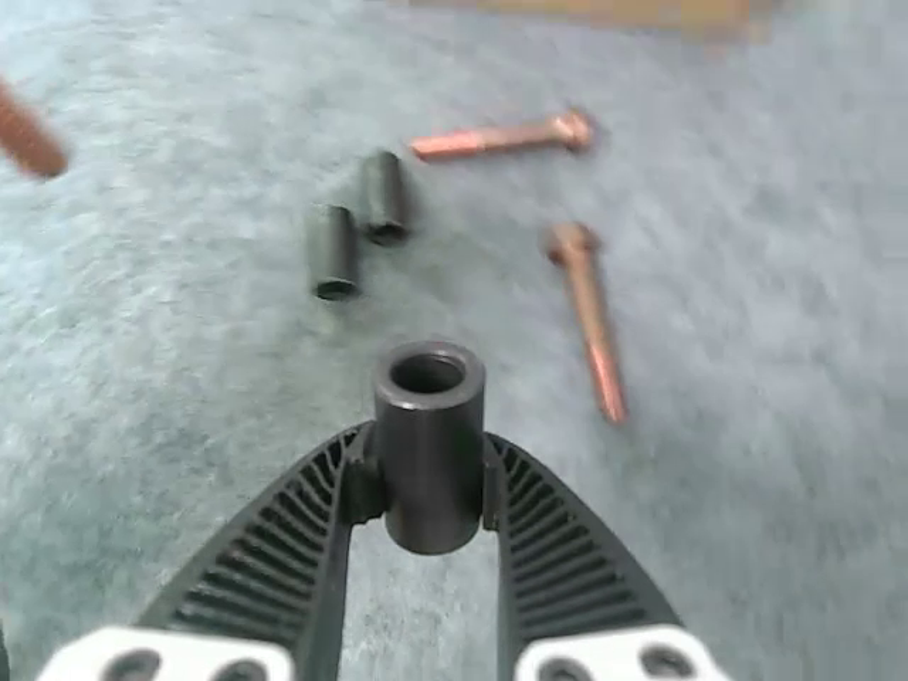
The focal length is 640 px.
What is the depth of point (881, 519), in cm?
21.0
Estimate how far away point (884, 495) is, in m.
0.213
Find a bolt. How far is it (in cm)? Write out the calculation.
Location: (572, 244)
Endpoints: (568, 223), (596, 391)
Size in the image = sqrt((596 - 568)^2 + (391 - 223)^2) = 170 px
Physical size ≈ 6.4 cm
Depth = focal length * physical size / size in the image = 640 * 6.4 / 170 = 24.1 cm
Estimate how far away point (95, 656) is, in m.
0.071
